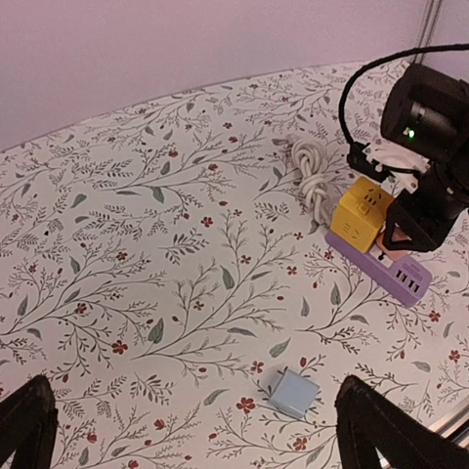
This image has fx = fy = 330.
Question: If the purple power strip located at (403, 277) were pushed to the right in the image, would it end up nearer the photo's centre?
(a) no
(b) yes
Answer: a

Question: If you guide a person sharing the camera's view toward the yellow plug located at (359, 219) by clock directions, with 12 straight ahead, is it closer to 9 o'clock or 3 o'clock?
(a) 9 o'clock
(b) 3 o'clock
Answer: b

